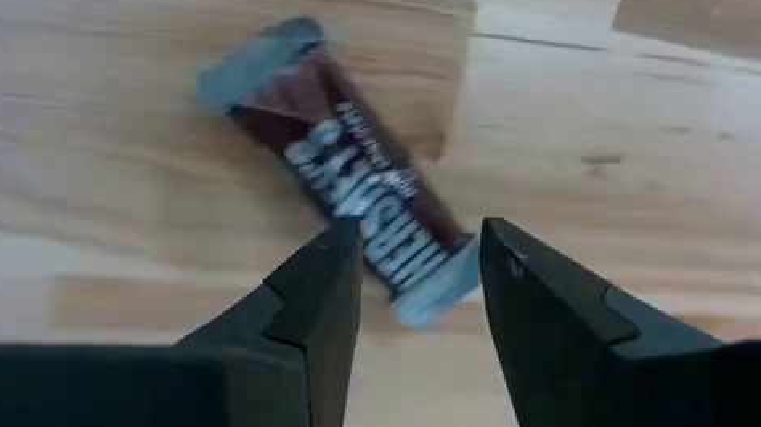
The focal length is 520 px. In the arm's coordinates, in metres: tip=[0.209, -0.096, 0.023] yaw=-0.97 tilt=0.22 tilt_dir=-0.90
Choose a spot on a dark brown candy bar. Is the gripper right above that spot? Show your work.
Dark brown candy bar: pixel (350, 188)
Going straight down, the gripper lands at: (401, 202)
Offset right in the image ~ -0.012 m
Offset up in the image ~ 0.005 m
Image right, in the arm's axes = (cos(yaw), sin(yaw)) = (cos(-0.97), sin(-0.97)) = (0.565, -0.825)
Image up, in the arm's axes = (-sin(yaw), cos(yaw)) = (0.825, 0.565)
Move = offset right * image right + offset up * image up = -0.012 * (0.565, -0.825) + 0.005 * (0.825, 0.565) = (-0.003, 0.013) m
Goal = tip + move = (0.209, -0.096) + (-0.003, 0.013) = (0.206, -0.083) m
Length of the move = sqrt((-0.003)**2 + 0.013**2) = 0.013 m
Lined up (within 0.02 m)? 0.013 < 0.02, so yes
